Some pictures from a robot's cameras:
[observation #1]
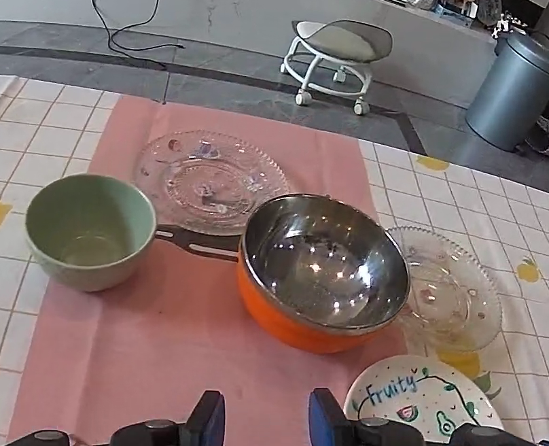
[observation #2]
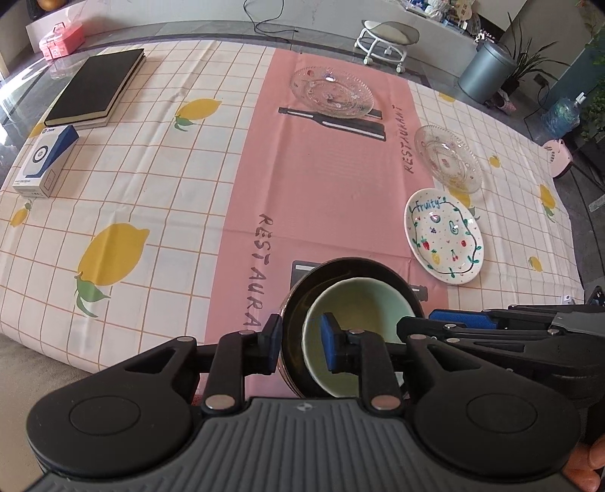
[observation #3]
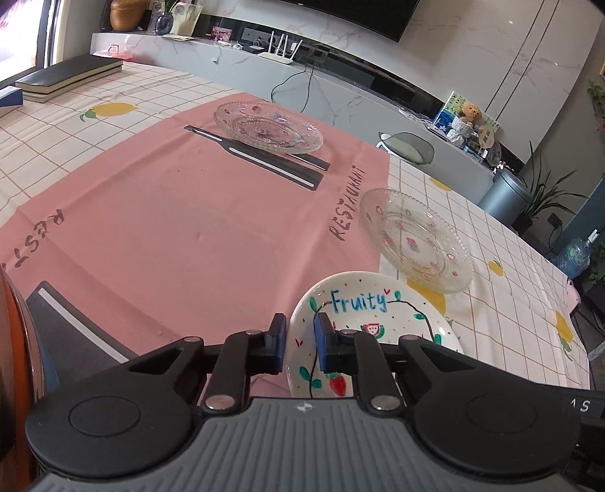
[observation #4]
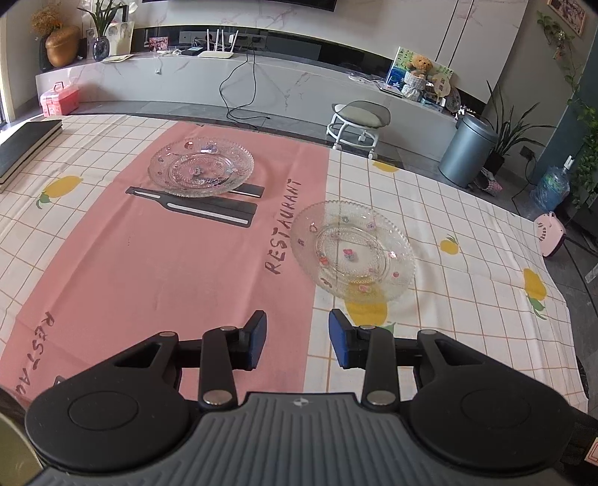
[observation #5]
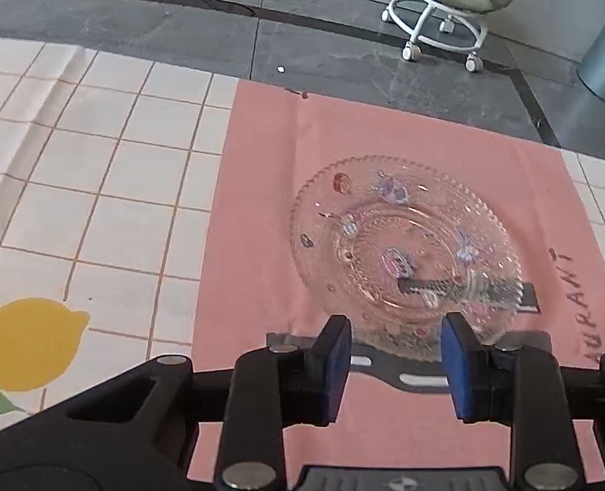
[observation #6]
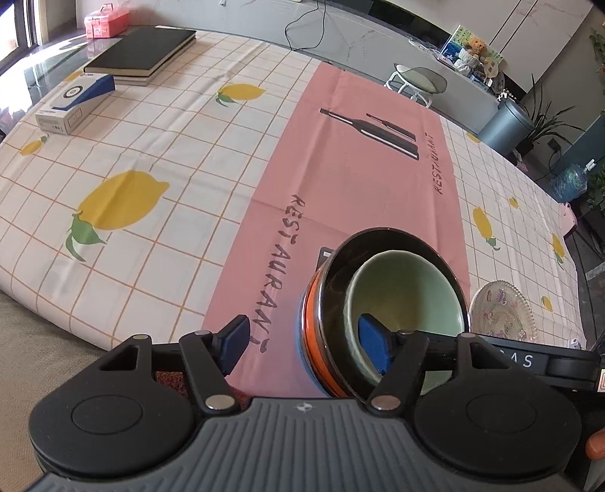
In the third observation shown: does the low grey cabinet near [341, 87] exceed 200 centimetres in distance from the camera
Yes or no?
No.
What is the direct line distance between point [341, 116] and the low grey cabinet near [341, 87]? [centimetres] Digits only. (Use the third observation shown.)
17.0
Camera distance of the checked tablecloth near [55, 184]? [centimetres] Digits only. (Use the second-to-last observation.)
28.8
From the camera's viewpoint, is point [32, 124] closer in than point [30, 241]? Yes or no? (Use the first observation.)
No.
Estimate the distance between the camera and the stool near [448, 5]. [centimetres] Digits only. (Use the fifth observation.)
115.3
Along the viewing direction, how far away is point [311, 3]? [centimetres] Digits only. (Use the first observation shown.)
157.2
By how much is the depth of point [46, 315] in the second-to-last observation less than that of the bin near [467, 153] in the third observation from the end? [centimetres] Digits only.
106.5
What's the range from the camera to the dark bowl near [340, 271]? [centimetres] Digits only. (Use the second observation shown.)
21.6
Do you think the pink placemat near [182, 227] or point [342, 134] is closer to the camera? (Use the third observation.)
pink placemat near [182, 227]
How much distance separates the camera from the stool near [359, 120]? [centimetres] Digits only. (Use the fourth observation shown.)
121.2
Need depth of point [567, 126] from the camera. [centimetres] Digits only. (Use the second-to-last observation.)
127.1
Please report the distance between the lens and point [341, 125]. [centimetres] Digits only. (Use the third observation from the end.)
133.9
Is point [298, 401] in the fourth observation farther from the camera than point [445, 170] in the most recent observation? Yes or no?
No.
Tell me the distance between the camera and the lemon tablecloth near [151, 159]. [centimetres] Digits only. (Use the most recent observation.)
27.6
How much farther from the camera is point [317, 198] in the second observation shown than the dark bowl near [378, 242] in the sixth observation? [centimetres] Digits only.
16.9
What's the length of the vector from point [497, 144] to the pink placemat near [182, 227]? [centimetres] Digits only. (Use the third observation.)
197.6
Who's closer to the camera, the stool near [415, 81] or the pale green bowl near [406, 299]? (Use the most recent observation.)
pale green bowl
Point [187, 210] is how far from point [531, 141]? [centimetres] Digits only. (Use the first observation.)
175.6
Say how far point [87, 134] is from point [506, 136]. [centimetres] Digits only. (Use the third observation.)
208.9
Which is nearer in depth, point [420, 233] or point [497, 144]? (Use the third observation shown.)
point [420, 233]
